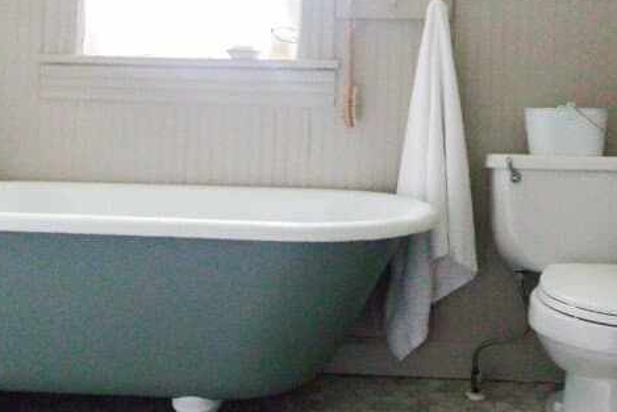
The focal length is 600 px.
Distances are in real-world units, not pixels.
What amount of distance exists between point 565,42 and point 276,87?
3.08 ft

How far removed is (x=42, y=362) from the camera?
1.46 meters

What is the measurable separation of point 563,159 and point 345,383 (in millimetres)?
938

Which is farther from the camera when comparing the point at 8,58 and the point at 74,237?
the point at 8,58

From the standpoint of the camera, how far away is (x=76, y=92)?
2.05 m

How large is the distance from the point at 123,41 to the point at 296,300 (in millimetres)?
1261

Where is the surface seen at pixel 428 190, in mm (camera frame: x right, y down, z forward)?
(358, -52, 1746)

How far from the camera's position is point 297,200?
1861mm

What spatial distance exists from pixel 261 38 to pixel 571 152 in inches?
43.0

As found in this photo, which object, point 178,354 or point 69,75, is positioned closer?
point 178,354

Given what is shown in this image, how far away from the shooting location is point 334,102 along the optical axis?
6.26 feet

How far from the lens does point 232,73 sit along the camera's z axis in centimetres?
195

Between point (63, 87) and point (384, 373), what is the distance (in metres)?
1.39

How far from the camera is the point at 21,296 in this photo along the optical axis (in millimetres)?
1407

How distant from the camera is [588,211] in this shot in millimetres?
1543

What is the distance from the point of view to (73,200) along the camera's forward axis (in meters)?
1.96

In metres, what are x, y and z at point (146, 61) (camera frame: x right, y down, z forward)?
(-0.52, -0.48, 1.98)

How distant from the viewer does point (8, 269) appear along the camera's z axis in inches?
54.7

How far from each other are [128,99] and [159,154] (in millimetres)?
210

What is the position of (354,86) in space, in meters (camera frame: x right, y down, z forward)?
(0.15, -0.39, 1.87)

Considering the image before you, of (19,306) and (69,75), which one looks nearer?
(19,306)
